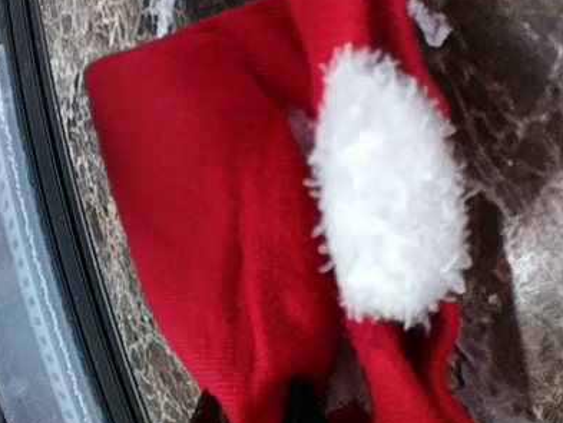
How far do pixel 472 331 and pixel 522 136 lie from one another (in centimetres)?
2.8

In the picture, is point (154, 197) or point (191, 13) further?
point (191, 13)

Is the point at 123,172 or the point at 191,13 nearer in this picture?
the point at 123,172

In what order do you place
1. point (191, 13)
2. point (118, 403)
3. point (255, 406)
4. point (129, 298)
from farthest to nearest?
1. point (118, 403)
2. point (129, 298)
3. point (191, 13)
4. point (255, 406)

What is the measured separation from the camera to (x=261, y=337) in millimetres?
67

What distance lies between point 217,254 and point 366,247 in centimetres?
2.8

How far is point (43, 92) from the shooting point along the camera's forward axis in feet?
0.58

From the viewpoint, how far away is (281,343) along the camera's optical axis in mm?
67

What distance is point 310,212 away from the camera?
0.07 metres

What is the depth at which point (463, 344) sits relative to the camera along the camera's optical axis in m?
0.07

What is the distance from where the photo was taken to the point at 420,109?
4.3 cm

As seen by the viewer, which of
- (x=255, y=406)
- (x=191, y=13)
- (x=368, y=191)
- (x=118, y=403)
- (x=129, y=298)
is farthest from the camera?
(x=118, y=403)

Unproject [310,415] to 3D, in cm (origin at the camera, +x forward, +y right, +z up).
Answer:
(6.6, 0.4, -2.9)

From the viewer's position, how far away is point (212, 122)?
0.07 meters

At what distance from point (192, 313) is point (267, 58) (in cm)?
3.8

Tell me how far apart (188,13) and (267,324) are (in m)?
0.07

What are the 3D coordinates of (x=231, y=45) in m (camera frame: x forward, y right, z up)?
(0.069, -0.007, 0.024)

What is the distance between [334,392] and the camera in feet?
0.25

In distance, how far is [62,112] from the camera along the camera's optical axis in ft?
0.54

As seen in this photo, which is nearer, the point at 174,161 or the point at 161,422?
the point at 174,161

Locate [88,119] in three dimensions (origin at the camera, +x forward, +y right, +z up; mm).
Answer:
(146, -61, 30)

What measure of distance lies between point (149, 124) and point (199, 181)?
0.01m

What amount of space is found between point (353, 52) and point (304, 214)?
0.03 metres
